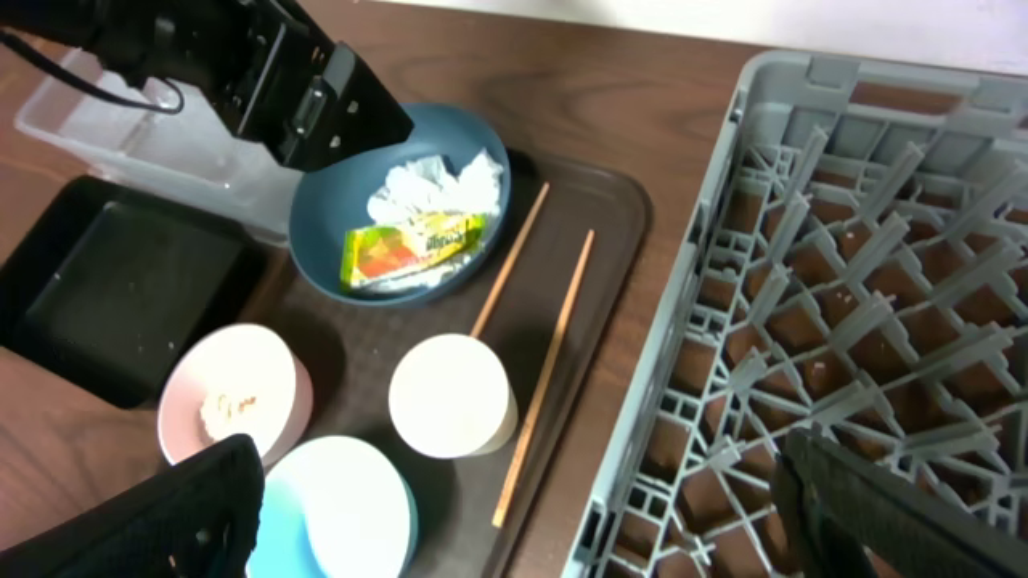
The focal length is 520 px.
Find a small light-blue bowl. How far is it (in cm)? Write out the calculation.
Location: (452, 134)
Endpoints: (310, 280), (502, 146)
Size in pixels = √((502 − 310)² + (280 − 146)²) = 234 px
True size ≈ 19.9 cm
Distance = focal length × true size ÷ size in pixels = 520 × 19.9 ÷ 234 = 44.2 cm
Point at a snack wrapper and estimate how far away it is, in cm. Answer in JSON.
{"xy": [391, 251], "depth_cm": 43.6}
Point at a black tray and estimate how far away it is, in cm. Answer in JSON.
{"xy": [330, 329], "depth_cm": 45.9}
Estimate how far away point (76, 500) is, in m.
0.447
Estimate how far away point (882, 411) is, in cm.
32.7
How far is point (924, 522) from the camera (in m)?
0.063
